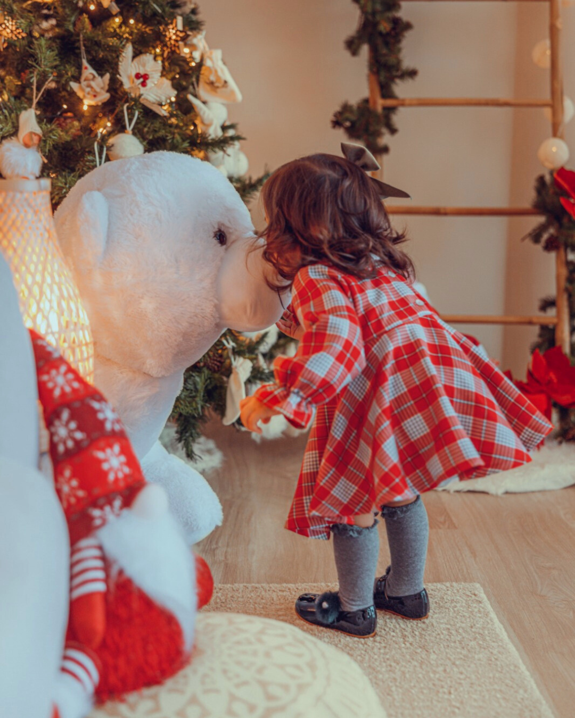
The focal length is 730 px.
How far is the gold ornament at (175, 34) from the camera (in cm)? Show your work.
Edge pixels: (177, 15), (180, 54)
Physical size ≈ 8.2 cm
Size in pixels = √((180 - 177)² + (54 - 15)²) = 39 px
Depth = focal length × physical size / size in pixels = 730 × 8.2 / 39 = 153.5 cm
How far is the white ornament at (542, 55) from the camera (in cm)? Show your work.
Edge pixels: (544, 39), (544, 68)
Physical size ≈ 8.7 cm
Size in pixels = 68 - 39 = 29 px
Depth = focal length × physical size / size in pixels = 730 × 8.7 / 29 = 219.0 cm
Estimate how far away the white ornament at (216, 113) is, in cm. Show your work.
Edge pixels: (207, 102), (221, 126)
Physical size ≈ 6.2 cm
Size in pixels = √((221 - 207)² + (126 - 102)²) = 28 px
Depth = focal length × physical size / size in pixels = 730 × 6.2 / 28 = 161.6 cm
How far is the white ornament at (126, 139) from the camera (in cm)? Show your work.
Edge pixels: (126, 103), (126, 157)
Physical size ≈ 10.5 cm
Size in pixels = 157 - 103 = 54 px
Depth = focal length × physical size / size in pixels = 730 × 10.5 / 54 = 141.9 cm
